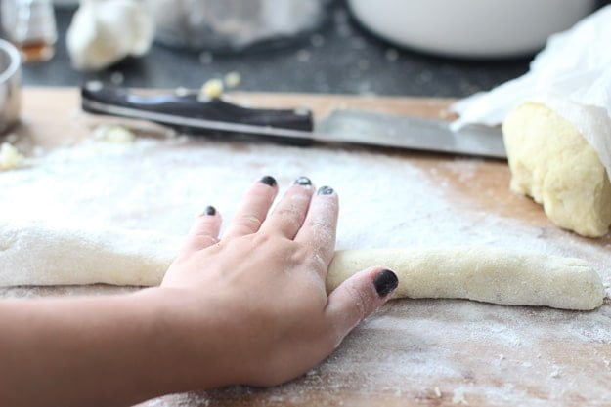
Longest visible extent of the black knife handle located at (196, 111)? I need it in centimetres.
about 13.7 centimetres
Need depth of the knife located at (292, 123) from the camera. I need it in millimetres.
about 691 millimetres
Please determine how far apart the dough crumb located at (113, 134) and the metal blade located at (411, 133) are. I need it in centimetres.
about 17.6 centimetres
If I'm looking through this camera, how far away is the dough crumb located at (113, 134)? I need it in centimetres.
about 70.6 centimetres
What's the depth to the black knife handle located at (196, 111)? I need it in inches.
about 27.5 inches
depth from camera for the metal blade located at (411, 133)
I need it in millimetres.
about 694 millimetres
